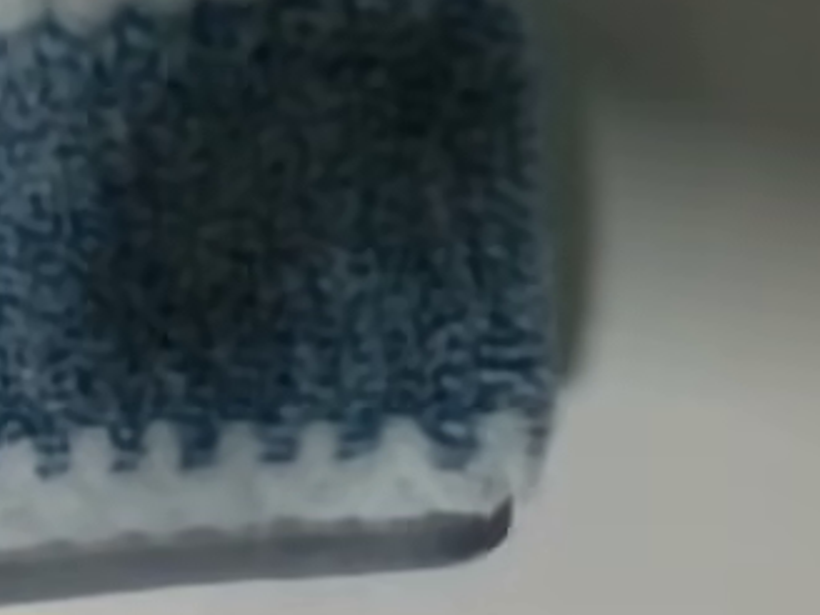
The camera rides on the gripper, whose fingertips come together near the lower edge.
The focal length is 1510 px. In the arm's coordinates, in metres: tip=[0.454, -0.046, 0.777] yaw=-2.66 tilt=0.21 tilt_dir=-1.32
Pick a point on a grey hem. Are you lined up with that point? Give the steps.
Grey hem: pixel (183, 553)
Going straight down, the gripper lands at: (438, 460)
Gap right in the image ~ -0.026 m
Gap up in the image ~ -0.010 m
Image right, in the arm's axes = (cos(yaw), sin(yaw)) = (cos(-2.66), sin(-2.66)) = (-0.886, -0.463)
Image up, in the arm's axes = (-sin(yaw), cos(yaw)) = (0.463, -0.886)
Move = gap right * image right + gap up * image up = -0.026 * (-0.886, -0.463) + (-0.010) * (0.463, -0.886) = (0.018, 0.021) m
New position = tip + move = (0.454, -0.046) + (0.018, 0.021) = (0.472, -0.025) m
Length of the move = sqrt(0.018**2 + 0.021**2) = 0.028 m
Lined up (within 0.02 m)? 0.028 >= 0.02, so no
